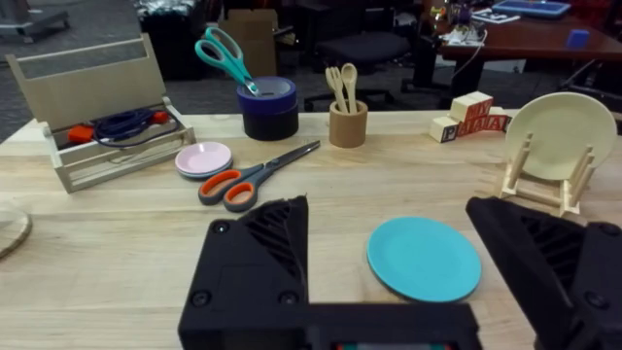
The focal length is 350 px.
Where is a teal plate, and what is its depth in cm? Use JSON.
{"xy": [424, 258], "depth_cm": 37.4}
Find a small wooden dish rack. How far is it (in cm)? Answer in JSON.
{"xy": [569, 194], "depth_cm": 43.7}
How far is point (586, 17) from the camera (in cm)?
188.1
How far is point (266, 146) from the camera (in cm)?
56.8
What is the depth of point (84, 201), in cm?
46.3
